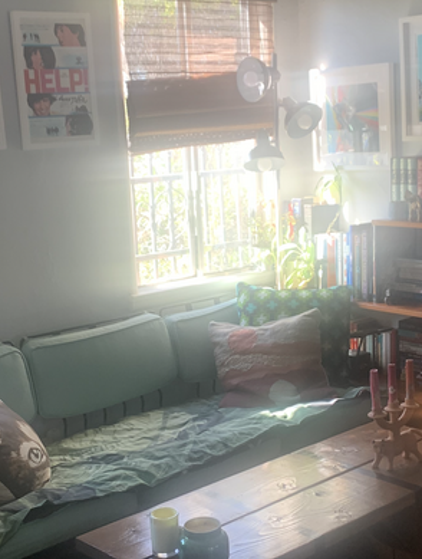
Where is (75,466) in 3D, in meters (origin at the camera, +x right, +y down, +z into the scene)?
(-0.50, 0.69, 3.57)

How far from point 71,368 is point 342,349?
4.29 feet

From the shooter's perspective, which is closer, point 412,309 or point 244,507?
point 244,507

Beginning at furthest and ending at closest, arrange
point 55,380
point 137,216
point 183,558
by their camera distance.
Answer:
point 137,216 → point 55,380 → point 183,558

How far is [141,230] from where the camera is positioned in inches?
182

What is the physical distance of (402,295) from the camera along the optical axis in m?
4.56

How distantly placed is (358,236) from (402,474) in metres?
1.72

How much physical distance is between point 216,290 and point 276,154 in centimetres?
73

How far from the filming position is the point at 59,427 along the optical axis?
13.3ft

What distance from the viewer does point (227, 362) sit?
4.29 meters

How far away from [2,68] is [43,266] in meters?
0.82

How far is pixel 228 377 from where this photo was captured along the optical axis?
4.27m

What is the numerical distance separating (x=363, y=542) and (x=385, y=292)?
1.34 meters

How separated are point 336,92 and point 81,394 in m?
2.06

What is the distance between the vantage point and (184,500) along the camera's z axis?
3.10 m

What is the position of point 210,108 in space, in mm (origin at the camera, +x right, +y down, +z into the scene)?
(-2, -809, 4643)

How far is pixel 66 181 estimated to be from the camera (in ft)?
13.7

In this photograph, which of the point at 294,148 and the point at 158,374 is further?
the point at 294,148

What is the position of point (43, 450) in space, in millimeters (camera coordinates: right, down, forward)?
(-585, 599, 3406)

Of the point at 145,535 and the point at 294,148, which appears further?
the point at 294,148

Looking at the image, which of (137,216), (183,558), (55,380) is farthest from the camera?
(137,216)

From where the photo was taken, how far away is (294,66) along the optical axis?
509 centimetres

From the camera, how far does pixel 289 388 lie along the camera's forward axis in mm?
4190
